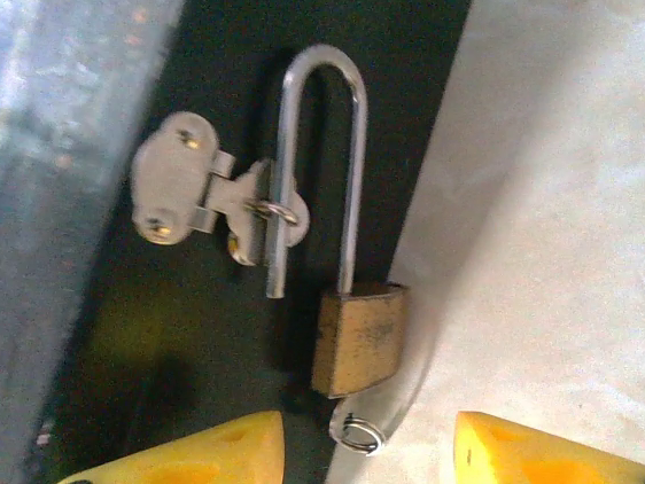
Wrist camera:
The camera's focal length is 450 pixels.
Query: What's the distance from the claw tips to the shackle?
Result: Approx. 7.9cm.
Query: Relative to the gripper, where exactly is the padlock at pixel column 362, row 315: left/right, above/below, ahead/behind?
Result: Left 0.2cm; up 1.1cm; forward 2.8cm.
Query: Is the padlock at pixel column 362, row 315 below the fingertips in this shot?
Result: No.
